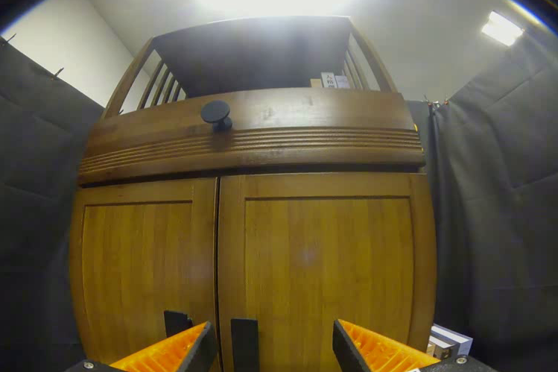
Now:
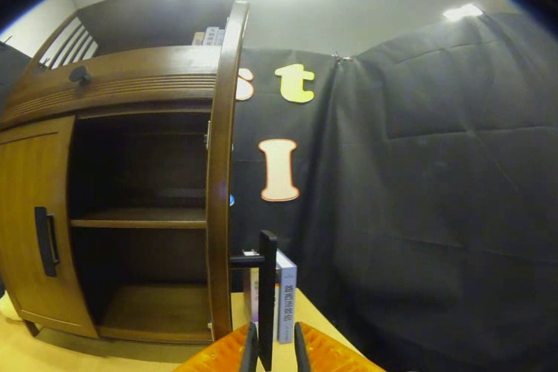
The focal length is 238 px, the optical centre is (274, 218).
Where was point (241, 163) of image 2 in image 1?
hidden
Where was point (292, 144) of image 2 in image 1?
hidden
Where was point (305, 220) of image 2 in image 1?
hidden
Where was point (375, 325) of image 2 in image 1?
hidden
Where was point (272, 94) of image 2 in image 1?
hidden
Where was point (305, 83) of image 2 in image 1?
hidden
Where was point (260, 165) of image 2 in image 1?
hidden
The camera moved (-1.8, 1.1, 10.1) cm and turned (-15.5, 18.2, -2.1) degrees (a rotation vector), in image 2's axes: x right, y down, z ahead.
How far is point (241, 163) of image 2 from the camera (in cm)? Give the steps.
Same point in image 1: hidden, so can't triangulate
Depth by eye ≈ 103.8 cm
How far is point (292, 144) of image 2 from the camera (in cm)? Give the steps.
Same point in image 1: hidden, so can't triangulate
Depth by eye ≈ 108.0 cm
